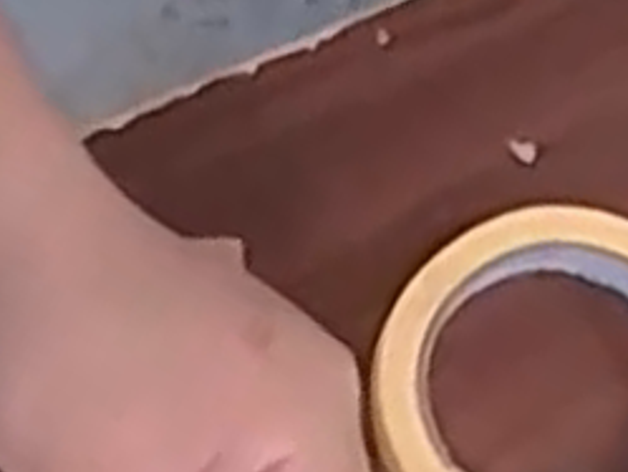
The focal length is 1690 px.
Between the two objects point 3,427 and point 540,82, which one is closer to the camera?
point 3,427

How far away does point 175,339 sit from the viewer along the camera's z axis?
1.080 ft

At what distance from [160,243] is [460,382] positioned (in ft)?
0.55

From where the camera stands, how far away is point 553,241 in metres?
0.48

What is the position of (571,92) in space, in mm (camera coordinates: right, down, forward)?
(76, -43, 515)

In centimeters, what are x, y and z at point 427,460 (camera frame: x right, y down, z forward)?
(3.0, 6.0, 45.6)

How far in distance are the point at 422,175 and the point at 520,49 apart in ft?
0.17

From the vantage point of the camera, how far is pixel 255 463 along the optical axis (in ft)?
1.08

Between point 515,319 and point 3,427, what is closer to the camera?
point 3,427

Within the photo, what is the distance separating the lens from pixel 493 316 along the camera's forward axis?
0.50 m

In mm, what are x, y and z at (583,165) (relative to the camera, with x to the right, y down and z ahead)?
(79, -21, 509)

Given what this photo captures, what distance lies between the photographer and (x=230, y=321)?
0.33 meters

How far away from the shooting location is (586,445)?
1.615 feet

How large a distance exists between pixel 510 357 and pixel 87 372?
0.647 ft

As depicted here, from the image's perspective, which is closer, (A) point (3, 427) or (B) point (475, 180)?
(A) point (3, 427)

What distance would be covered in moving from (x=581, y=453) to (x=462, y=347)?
0.146ft

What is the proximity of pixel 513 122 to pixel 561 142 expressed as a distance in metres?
0.01

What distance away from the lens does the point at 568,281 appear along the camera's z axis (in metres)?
0.51

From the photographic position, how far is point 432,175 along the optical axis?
50.6 centimetres

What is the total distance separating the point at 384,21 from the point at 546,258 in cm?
8.9

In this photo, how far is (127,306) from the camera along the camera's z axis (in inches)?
12.99
